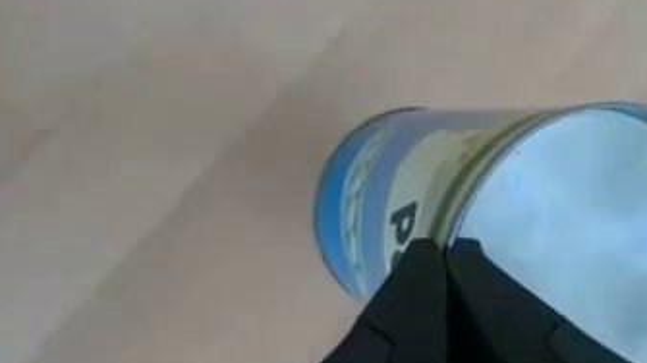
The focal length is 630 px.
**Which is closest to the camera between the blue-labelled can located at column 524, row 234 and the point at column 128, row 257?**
the blue-labelled can located at column 524, row 234

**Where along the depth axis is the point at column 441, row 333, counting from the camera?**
approximately 2.8 in

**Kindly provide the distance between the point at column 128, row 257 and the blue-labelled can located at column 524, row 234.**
approximately 6.0 in

